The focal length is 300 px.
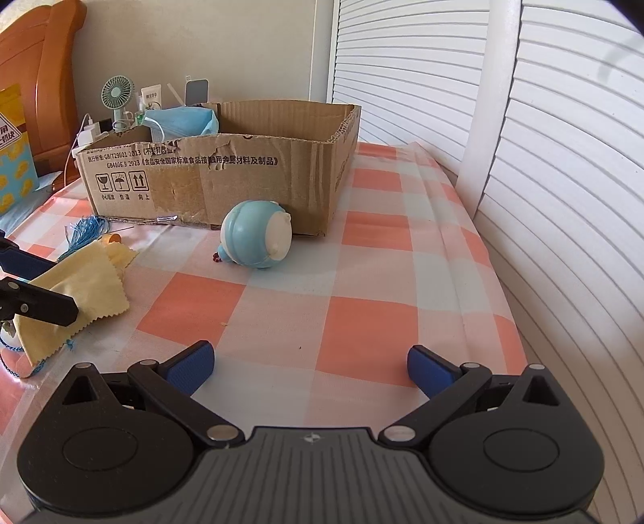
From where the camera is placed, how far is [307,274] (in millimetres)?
203

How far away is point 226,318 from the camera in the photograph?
0.172 m

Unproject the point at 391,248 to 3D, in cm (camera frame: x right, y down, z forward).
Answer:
(6.1, -2.2, 22.6)

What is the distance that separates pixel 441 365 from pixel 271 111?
411 millimetres

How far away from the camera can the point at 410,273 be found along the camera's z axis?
20.5 cm

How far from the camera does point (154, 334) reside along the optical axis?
0.519ft

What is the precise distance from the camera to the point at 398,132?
549 mm

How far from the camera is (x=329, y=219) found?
0.219m

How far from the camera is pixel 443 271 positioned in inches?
8.17

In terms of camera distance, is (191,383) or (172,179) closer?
(191,383)

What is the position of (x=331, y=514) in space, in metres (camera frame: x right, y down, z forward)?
(0.003, 0.037, 0.036)

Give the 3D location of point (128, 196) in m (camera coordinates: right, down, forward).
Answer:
(-0.167, -0.074, 0.230)

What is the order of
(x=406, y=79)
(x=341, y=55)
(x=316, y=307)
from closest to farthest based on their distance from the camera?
1. (x=316, y=307)
2. (x=406, y=79)
3. (x=341, y=55)

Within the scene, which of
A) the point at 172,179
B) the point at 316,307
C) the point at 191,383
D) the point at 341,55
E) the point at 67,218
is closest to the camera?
the point at 191,383

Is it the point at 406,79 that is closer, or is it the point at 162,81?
the point at 406,79

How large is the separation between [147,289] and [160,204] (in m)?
0.085

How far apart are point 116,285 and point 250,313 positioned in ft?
0.308

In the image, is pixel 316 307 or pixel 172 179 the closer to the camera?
pixel 316 307

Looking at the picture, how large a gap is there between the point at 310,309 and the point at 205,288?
7.1 centimetres

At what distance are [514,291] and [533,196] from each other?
0.110m

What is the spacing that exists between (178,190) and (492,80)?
35.2cm

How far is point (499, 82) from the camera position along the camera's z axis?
23.4 centimetres

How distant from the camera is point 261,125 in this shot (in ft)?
1.321
